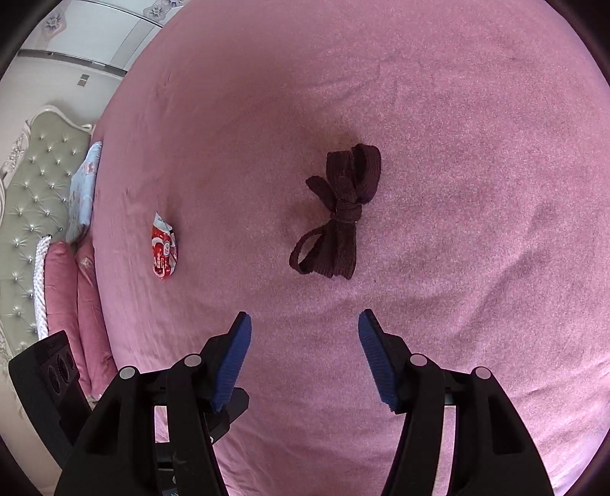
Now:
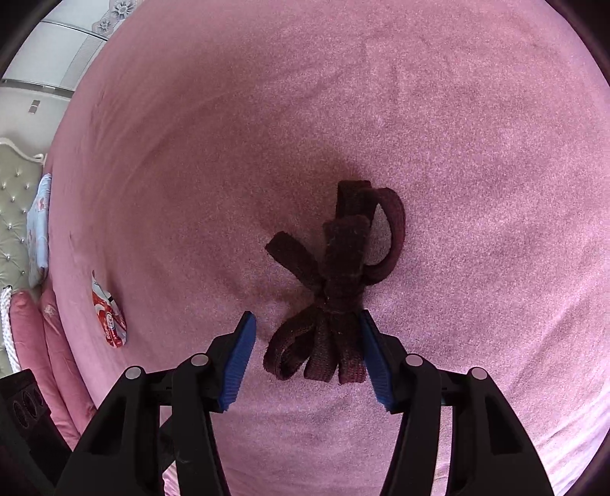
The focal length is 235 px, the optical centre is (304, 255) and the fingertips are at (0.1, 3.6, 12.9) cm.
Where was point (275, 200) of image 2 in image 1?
[314, 158]
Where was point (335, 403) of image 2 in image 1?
[338, 303]
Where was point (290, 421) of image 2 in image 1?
[302, 323]
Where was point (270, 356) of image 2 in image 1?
[294, 257]
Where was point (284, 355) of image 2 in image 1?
[304, 258]
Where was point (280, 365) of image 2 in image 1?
[301, 265]
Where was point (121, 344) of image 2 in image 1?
[169, 273]
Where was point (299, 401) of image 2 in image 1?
[312, 301]
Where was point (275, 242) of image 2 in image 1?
[310, 180]
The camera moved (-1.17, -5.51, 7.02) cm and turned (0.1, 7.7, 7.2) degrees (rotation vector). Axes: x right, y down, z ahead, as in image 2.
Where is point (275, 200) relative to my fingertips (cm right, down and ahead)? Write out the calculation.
Match in image 1: (314, 158)
Lens distortion: too large to triangulate
Estimated depth ≈ 13.0 cm
Right of the camera ≈ -1.7 cm
Down from the camera ≈ -3.2 cm
From the fingertips = (right, down, depth) − fingertips = (-1.7, -3.2, 13.0) − (0.1, 3.6, 12.9) = (-1.8, -6.8, 0.1) cm
Between the fingers? no
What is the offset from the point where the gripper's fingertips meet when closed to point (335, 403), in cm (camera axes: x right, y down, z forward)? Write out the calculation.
Match in image 1: (338, 303)
Lens distortion: too large to triangulate
Estimated depth ≈ 12.5 cm
Right of the camera ≈ 2.0 cm
Down from the camera ≈ 9.2 cm
From the fingertips = (right, down, depth) − fingertips = (2.0, 9.2, 12.5) − (0.1, 3.6, 12.9) = (1.9, 5.6, -0.4) cm
Between the fingers? no
